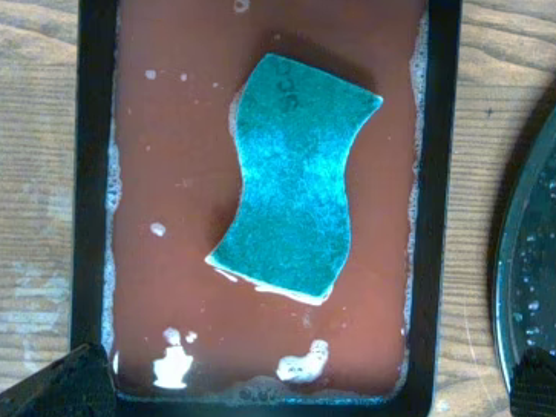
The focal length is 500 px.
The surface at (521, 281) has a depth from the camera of 28.6 cm.
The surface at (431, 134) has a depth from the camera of 28.0 cm.
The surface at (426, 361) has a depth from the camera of 28.6 cm.
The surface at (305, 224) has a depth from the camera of 26.1 cm.
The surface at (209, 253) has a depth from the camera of 28.6 cm.
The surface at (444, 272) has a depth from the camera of 29.3 cm.
